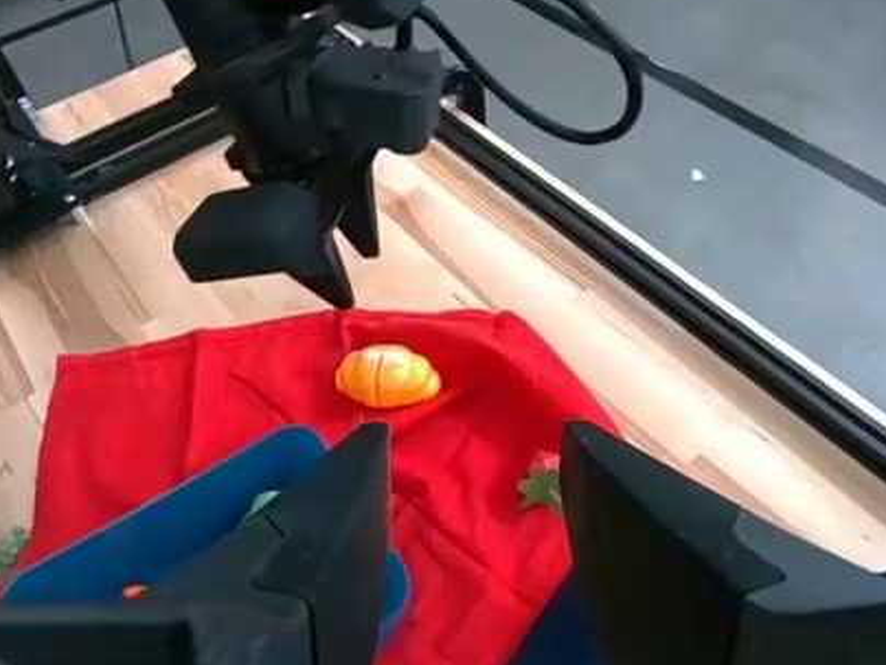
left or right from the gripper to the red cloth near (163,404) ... left
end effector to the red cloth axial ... 361 millimeters
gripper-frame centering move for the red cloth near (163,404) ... left by 194 millimeters and down by 174 millimeters
